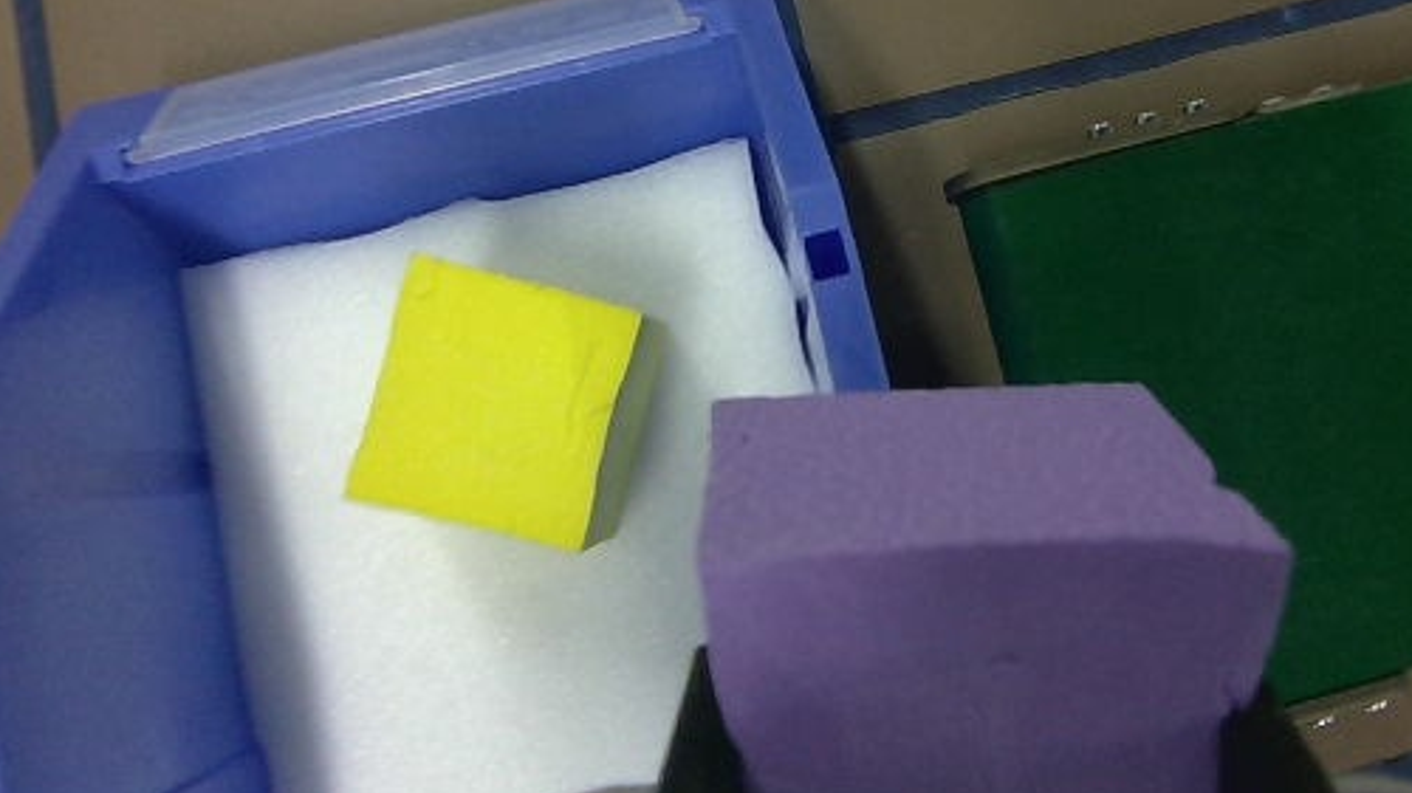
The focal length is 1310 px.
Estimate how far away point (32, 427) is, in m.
0.297
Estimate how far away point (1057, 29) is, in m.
0.437
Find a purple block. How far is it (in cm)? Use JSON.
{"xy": [998, 605], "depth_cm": 13.6}
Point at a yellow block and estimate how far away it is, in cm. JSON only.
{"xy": [501, 379], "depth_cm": 31.9}
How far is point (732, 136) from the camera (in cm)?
39.6
